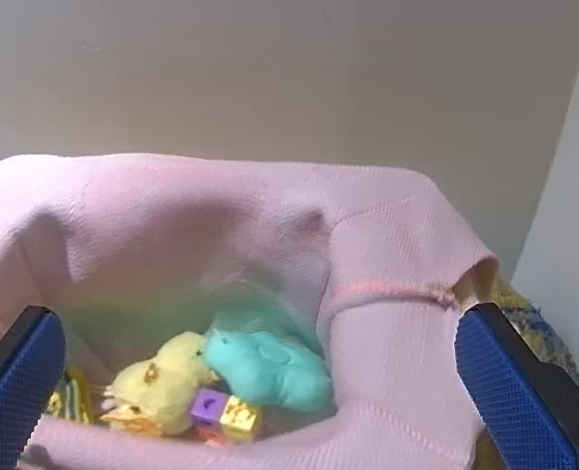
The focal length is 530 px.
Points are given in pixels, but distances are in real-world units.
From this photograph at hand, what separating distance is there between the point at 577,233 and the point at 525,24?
181 millimetres

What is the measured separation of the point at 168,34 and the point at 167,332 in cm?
23.1

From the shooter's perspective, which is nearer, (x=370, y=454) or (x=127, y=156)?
(x=370, y=454)

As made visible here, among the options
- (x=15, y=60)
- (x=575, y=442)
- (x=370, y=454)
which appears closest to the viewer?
(x=575, y=442)

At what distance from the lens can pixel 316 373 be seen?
1.046ft

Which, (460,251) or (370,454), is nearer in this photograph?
(370,454)

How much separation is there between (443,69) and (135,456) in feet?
1.25

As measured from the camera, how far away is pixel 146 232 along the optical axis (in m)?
0.34

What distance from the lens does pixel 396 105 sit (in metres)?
0.45

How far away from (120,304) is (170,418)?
0.09 meters

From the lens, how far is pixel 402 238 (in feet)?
0.90

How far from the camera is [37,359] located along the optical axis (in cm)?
9.6

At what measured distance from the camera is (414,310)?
23.9 centimetres

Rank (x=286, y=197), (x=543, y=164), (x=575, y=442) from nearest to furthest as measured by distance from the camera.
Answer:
(x=575, y=442) < (x=286, y=197) < (x=543, y=164)

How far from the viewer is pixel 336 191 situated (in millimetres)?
307

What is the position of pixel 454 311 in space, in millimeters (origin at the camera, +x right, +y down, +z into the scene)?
(77, 37, 238)

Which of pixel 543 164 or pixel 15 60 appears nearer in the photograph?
pixel 15 60

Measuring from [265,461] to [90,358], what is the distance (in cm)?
23.8

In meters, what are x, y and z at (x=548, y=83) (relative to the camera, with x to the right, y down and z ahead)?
(0.238, -0.130, 0.427)

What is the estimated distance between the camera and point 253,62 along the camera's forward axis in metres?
0.41

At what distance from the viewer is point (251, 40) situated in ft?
1.30

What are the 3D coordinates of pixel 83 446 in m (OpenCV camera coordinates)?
(-0.082, 0.090, 0.195)

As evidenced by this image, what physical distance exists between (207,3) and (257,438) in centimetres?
31.7
